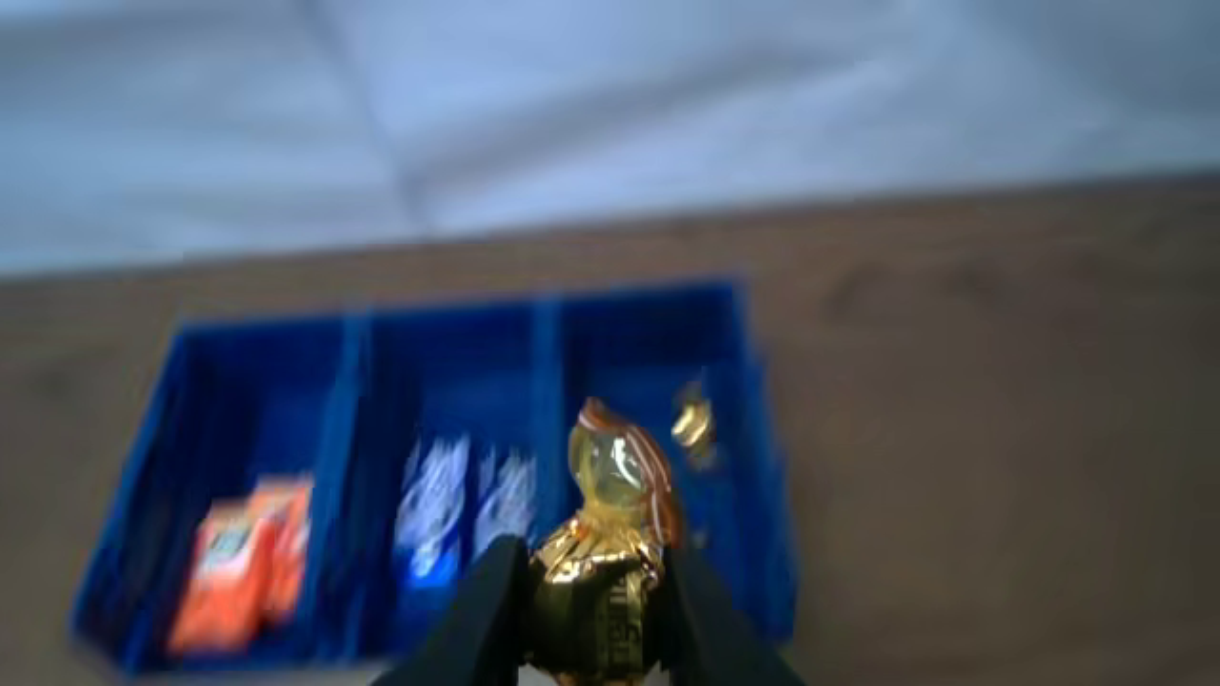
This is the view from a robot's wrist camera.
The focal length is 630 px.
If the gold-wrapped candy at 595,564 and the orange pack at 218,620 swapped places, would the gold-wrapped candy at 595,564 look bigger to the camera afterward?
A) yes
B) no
B) no
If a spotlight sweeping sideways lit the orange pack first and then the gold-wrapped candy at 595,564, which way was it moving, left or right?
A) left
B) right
B) right
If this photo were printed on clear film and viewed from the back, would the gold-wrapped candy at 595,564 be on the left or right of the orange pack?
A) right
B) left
B) left
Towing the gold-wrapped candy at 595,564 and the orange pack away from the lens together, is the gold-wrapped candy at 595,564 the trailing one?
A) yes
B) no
A) yes
